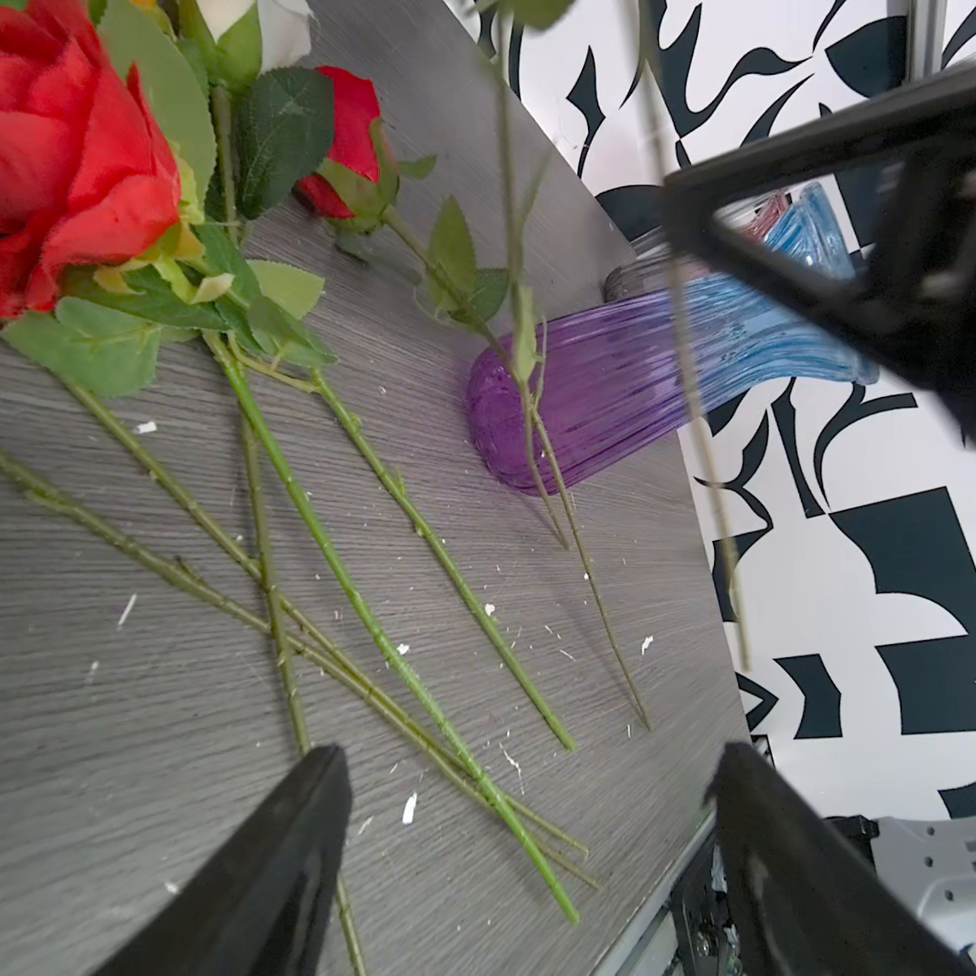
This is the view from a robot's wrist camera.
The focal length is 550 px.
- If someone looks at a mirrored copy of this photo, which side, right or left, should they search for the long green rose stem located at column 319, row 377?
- right
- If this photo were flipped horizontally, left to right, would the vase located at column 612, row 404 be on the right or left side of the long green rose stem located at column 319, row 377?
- left
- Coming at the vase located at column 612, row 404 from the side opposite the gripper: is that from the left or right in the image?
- right
